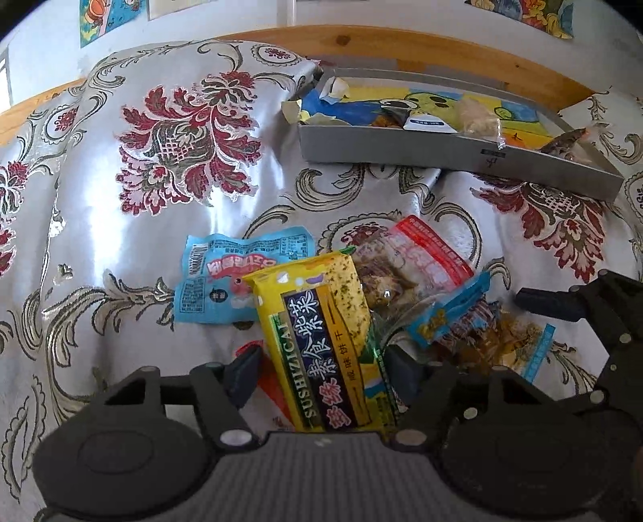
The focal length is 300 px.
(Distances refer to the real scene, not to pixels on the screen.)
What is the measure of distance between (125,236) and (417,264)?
19.9cm

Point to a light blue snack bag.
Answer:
(237,281)

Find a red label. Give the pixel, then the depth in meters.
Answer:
(435,248), 0.178 meters

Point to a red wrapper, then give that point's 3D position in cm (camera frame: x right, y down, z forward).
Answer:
(273,396), at (-2.8, 6.4, 15.3)

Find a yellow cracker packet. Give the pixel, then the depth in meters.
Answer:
(320, 341), 0.132 meters

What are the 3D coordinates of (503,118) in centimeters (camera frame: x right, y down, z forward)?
(26.6, -23.8, 33.6)

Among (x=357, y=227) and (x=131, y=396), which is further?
(x=357, y=227)

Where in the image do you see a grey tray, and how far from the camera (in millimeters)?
[442, 151], 219 millimeters

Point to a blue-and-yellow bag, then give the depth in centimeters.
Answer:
[482, 325], 16.1 centimeters

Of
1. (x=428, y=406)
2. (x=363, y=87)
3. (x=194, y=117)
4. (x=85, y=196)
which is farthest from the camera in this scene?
(x=363, y=87)

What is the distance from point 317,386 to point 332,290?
0.045m

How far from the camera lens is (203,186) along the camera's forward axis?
0.709ft

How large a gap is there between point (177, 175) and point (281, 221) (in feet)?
0.318

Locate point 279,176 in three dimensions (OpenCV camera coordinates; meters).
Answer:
(-0.041, -0.093, 0.258)

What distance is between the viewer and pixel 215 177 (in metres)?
0.226

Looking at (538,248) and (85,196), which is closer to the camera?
(85,196)

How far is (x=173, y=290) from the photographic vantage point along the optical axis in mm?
176

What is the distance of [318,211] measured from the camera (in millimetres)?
238

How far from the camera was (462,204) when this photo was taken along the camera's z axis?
0.205 metres

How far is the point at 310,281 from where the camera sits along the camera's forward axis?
5.42 inches

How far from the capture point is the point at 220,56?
0.262 metres

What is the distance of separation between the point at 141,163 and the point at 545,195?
1.164 ft

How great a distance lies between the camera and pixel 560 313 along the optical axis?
0.465ft
